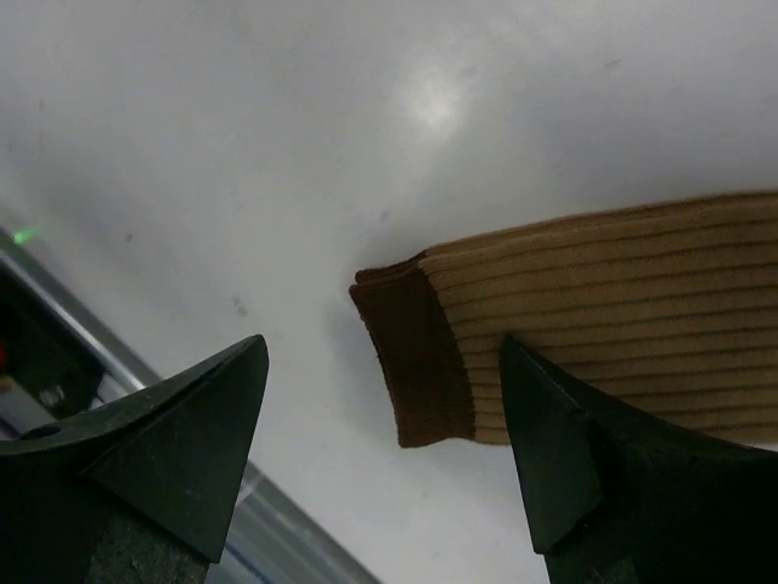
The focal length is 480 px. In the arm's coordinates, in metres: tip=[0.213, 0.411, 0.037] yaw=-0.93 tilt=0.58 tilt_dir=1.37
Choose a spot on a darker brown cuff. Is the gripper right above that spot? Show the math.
Darker brown cuff: pixel (419, 353)
Spot straight below the gripper: (405, 322)
Gap right in the picture ≈ 0.005 m
Gap up in the picture ≈ -0.011 m
Picture right, in the arm's axes = (cos(yaw), sin(yaw)) = (cos(-0.93), sin(-0.93)) = (0.598, -0.802)
Picture up, in the arm's axes = (-sin(yaw), cos(yaw)) = (0.802, 0.598)
Move = gap right * picture right + gap up * picture up = 0.005 * (0.598, -0.802) + (-0.011) * (0.802, 0.598) = (-0.006, -0.011) m
New position = tip + move = (0.213, 0.411) + (-0.006, -0.011) = (0.207, 0.400) m
Distance to move = sqrt((-0.006)^2 + (-0.011)^2) = 0.013 m
Lined up (within 0.02 m)? 0.013 < 0.02, so yes
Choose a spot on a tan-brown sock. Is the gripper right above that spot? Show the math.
Tan-brown sock: pixel (608, 316)
Spot straight below the gripper: (405, 322)
Gap right in the picture ≈ 0.062 m
Gap up in the picture ≈ 0.015 m
Picture right, in the arm's axes = (cos(yaw), sin(yaw)) = (cos(-0.93), sin(-0.93)) = (0.598, -0.802)
Picture up, in the arm's axes = (-sin(yaw), cos(yaw)) = (0.802, 0.598)
Move = gap right * picture right + gap up * picture up = 0.062 * (0.598, -0.802) + 0.015 * (0.802, 0.598) = (0.049, -0.041) m
New position = tip + move = (0.213, 0.411) + (0.049, -0.041) = (0.262, 0.370) m
Distance to move = sqrt(0.049^2 + (-0.041)^2) = 0.064 m
Lined up (within 0.02 m)? 0.064 >= 0.02, so no
